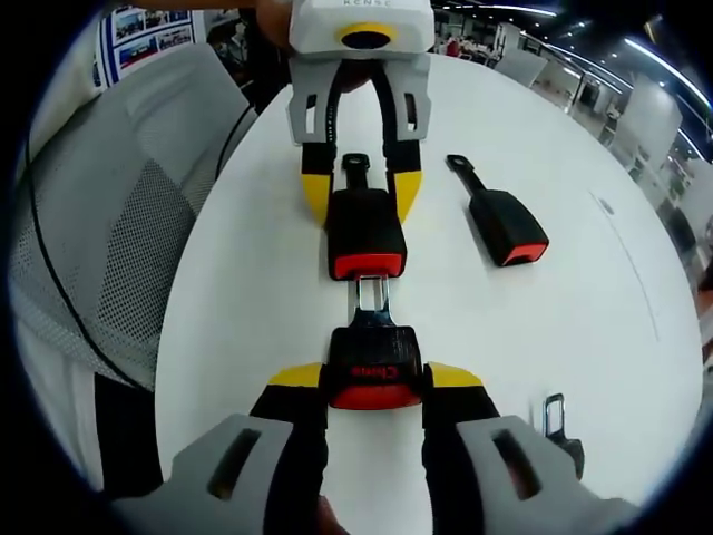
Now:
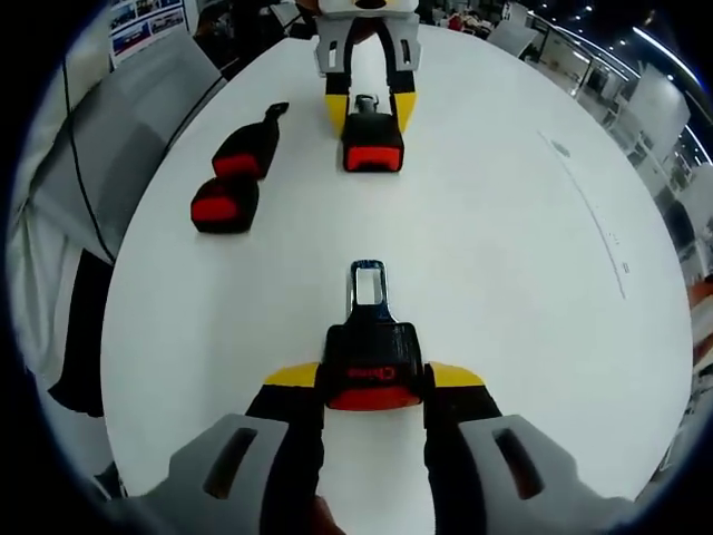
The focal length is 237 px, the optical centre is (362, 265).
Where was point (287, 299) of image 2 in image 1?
hidden
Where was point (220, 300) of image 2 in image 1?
[387, 441]
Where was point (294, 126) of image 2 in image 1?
hidden
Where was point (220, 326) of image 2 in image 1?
[393, 466]
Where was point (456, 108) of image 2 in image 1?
[528, 173]
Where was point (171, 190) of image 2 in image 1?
[235, 265]
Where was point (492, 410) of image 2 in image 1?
on the gripper
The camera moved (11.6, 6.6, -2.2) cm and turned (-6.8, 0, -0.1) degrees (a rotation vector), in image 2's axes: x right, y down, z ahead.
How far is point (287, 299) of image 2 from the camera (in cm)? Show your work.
Match in image 1: hidden, so can't triangulate
Depth by eye ≈ 14.9 cm
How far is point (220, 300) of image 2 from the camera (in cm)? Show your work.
Match in image 1: (387, 441)
Lens distortion: too large to triangulate
Depth by eye ≈ 14.5 cm
